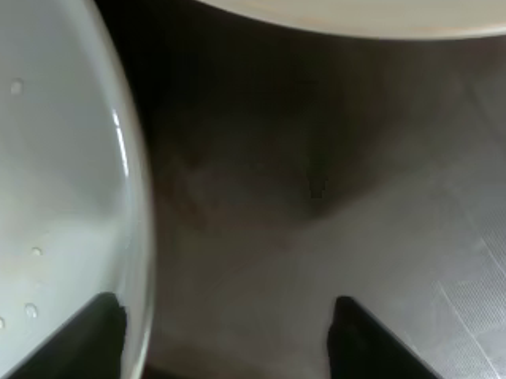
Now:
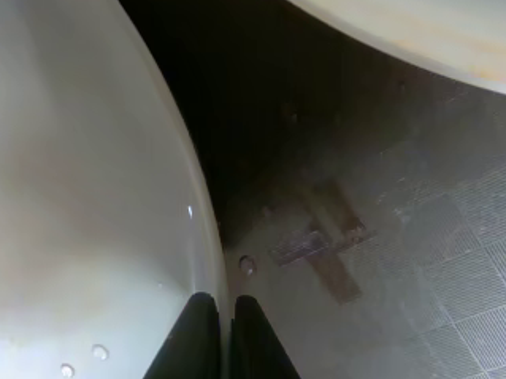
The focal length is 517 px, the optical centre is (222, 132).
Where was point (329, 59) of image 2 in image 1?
[173, 13]
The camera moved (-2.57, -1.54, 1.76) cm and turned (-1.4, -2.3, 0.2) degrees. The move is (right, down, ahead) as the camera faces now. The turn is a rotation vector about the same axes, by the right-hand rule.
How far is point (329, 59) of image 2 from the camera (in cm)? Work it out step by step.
Same point in image 1: (173, 13)
Lens distortion: small
Corrected for the turn = (173, 13) rotated by (1.4, 2.3, -0.2) degrees = (193, 0)
Parallax in x = 193 - 329 = -136 px
Pixels from centre = 193 - 222 = -29 px
Depth = (focal length · move right - pixels from centre · move ahead) / parallax = (517 · (-2.57) - (-29) · 1.76) / (-136) = (-1328.69 - (-51.04)) / (-136) = -1277.65 / (-136) = 9.4 cm
